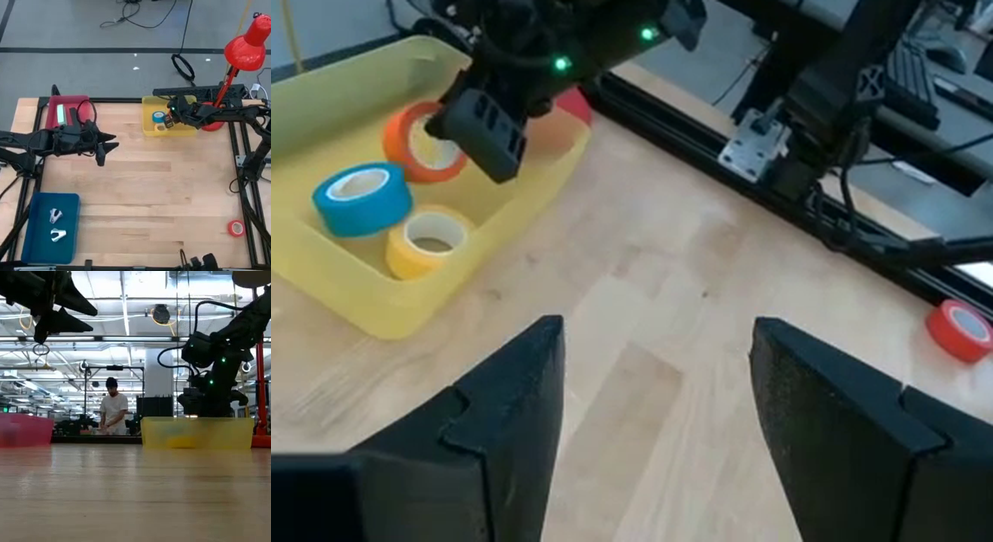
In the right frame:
Q1. How far should you strafe to line up with the yellow roll at (430,239)? Tell me briefly.
A1. Just about 5.3 inches left.

Q2. What is the forward (approach-axis) distance from the jaw tips to the yellow roll at (430,239)? Tell me briefly.
A2. Still 10.9 inches.

Q3. Along the gripper's forward direction, how far do the fingertips have left to the blue roll at (363,201)? Tell me briefly.
A3. 10.0 inches or so.

